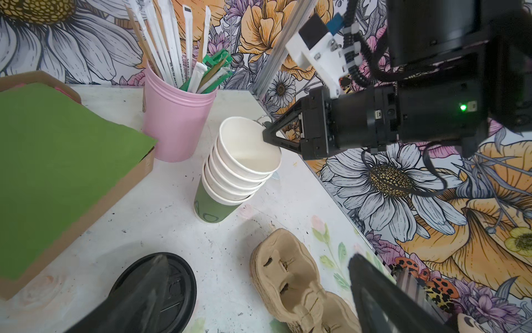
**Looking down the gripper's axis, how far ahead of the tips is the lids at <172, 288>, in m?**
approx. 0.071 metres

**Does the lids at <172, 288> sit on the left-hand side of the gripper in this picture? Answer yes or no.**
yes

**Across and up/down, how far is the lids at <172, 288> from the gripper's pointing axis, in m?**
0.098 metres left, 0.132 metres down

